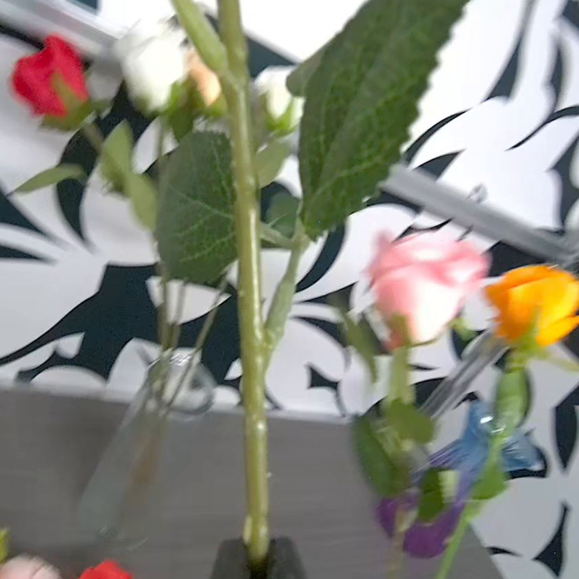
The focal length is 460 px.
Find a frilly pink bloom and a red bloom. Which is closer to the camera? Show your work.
Frilly pink bloom: at (427, 272), depth ≈ 23.8 cm
Red bloom: at (50, 65), depth ≈ 36.0 cm
Depths: 23.8 < 36.0
Closer: frilly pink bloom
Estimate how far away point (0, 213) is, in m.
0.501
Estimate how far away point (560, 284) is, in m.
0.367
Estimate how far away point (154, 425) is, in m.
0.436
